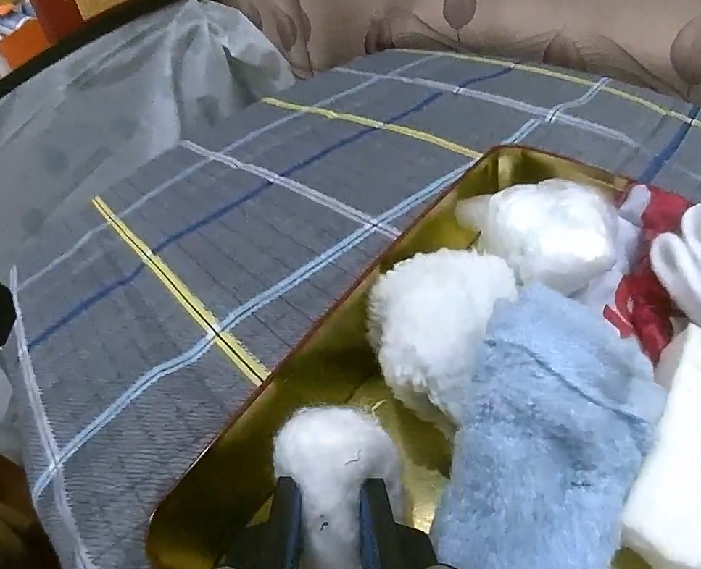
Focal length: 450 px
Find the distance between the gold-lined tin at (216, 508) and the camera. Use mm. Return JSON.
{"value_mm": 117}

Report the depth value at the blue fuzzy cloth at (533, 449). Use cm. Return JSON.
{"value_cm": 9}

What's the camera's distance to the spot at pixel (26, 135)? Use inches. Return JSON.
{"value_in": 24}

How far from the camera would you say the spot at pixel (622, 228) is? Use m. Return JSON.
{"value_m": 0.17}

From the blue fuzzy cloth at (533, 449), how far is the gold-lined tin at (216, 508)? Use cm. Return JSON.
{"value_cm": 9}

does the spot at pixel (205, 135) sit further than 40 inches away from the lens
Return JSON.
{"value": false}

